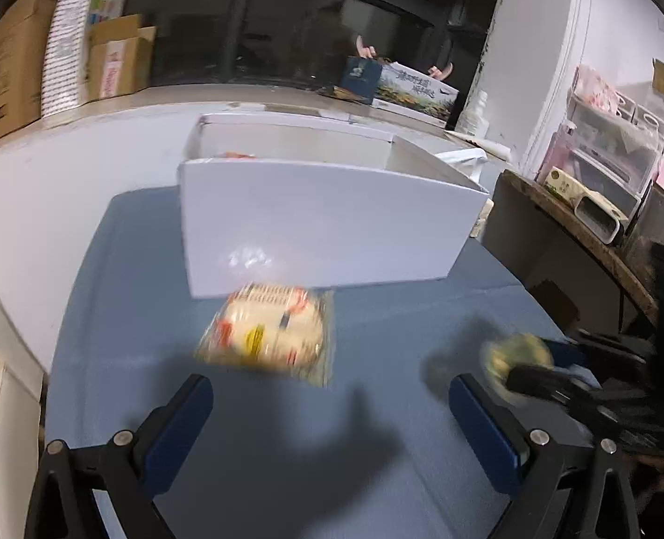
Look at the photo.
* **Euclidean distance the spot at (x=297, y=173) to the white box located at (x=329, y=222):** 50 mm
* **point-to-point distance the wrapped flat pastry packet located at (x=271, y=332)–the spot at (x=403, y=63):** 1130 mm
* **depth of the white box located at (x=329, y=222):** 219 mm
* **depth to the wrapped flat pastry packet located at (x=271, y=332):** 193 mm
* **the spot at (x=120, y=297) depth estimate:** 199 mm
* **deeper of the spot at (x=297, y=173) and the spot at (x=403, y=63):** the spot at (x=403, y=63)
